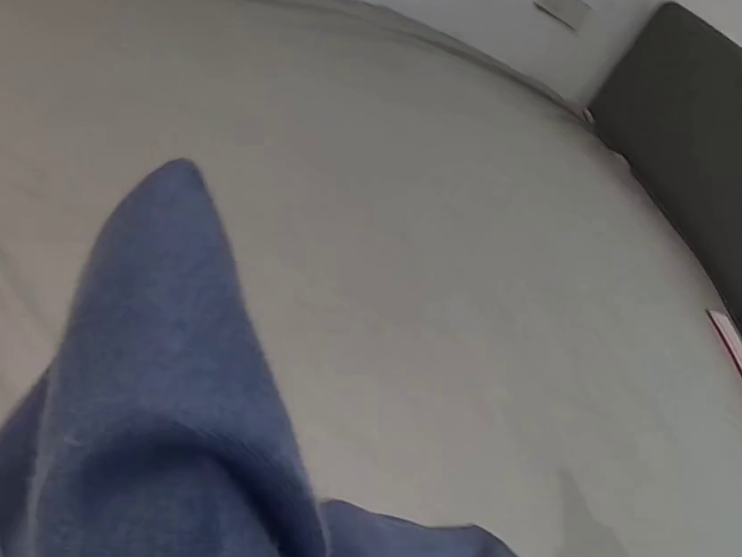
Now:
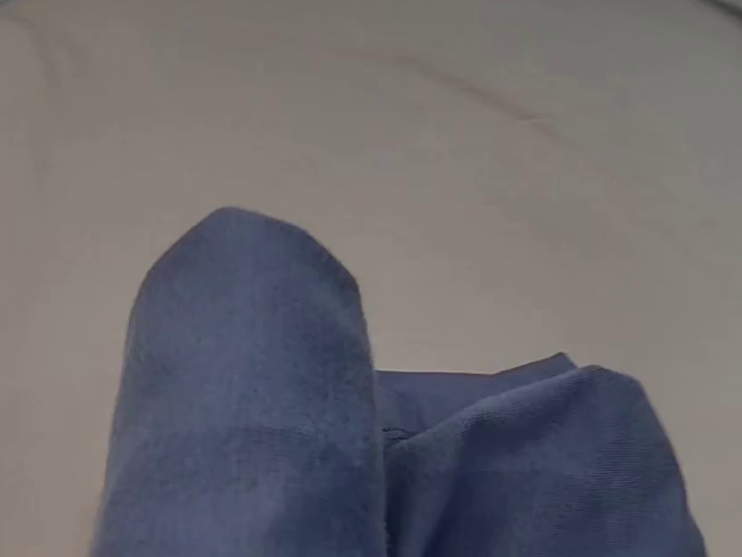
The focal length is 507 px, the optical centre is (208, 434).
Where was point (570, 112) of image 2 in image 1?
out of view
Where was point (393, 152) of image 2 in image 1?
out of view
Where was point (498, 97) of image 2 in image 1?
out of view
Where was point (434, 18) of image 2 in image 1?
out of view
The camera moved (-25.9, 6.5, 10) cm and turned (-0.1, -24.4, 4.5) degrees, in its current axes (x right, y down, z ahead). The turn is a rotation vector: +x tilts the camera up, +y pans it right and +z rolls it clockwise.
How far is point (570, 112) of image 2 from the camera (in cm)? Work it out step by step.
Match in image 1: out of view, so can't triangulate
Depth by eye ≈ 23.0 cm
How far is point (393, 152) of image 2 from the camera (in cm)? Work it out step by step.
Match in image 1: out of view, so can't triangulate
Depth by eye ≈ 22.7 cm
